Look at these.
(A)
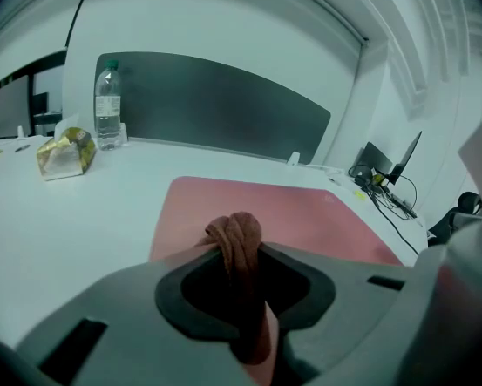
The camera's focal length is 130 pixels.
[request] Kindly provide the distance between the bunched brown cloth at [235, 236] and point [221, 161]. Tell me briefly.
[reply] Estimated: 27.5 cm.
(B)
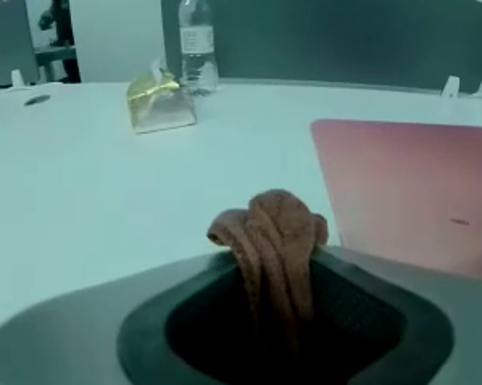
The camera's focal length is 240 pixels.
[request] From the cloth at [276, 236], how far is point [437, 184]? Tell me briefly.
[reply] Roughly 24.3 cm in a straight line.
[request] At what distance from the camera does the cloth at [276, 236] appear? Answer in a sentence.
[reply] It's roughly 10.8 cm from the lens.
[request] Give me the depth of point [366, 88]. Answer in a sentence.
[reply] The depth is 46.7 cm.
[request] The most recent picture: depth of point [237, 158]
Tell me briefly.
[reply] 29.3 cm.
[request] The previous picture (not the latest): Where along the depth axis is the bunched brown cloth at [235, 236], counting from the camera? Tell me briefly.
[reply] Around 10.5 cm.
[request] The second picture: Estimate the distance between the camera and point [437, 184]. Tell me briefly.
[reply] About 22.9 cm.
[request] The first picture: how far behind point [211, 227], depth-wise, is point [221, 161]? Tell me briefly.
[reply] 23.4 cm, approximately.
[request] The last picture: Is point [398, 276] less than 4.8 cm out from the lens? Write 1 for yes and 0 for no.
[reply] 0
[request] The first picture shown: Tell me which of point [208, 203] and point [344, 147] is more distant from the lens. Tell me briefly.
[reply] Point [344, 147], I'd say.
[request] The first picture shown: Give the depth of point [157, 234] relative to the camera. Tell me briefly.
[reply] Looks like 13.6 cm.
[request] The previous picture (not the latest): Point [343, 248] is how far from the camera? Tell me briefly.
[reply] Somewhere near 18.4 cm.
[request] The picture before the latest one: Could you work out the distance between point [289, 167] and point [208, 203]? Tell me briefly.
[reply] approx 36.5 cm
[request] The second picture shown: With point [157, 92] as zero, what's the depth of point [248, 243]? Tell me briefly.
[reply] -21.0 cm.
